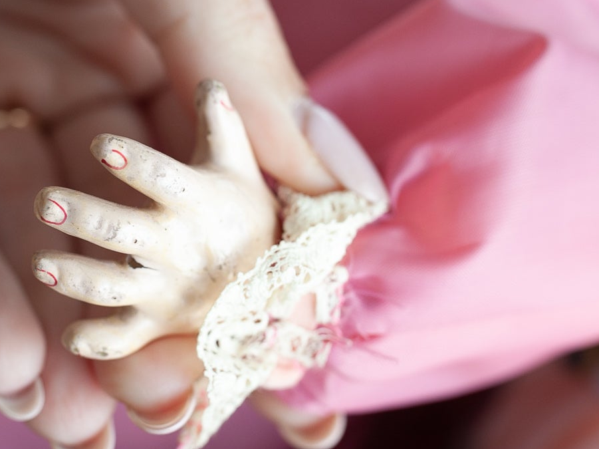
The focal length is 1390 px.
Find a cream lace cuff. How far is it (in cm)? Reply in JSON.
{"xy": [270, 308], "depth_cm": 19.9}
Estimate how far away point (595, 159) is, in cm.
20.8
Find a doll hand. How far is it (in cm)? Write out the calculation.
Position in the image: (161, 235)
Edges: (63, 341), (245, 132)
Size in the image = sqrt((245 - 63)^2 + (341 - 132)^2) = 277 px
Physical size ≈ 3.8 cm
Distance = focal length * physical size / size in the image = 1390 * 3.8 / 277 = 19.1 cm
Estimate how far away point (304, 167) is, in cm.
20.8
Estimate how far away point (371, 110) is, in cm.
22.3
